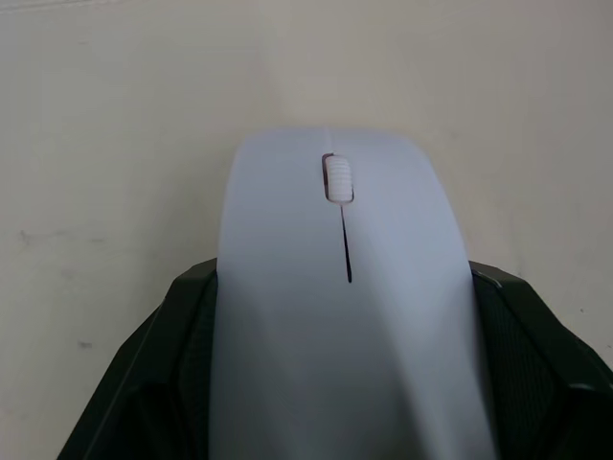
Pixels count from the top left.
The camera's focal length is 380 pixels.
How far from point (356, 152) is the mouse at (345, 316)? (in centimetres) Approx. 4.5 cm
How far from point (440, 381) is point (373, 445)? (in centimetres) Approx. 1.7 cm
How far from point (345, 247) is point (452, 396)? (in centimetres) Approx. 3.6 cm
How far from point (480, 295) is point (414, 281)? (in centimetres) Approx. 1.6 cm
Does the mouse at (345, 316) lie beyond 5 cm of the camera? Yes
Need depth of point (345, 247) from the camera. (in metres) Approx. 0.083 m
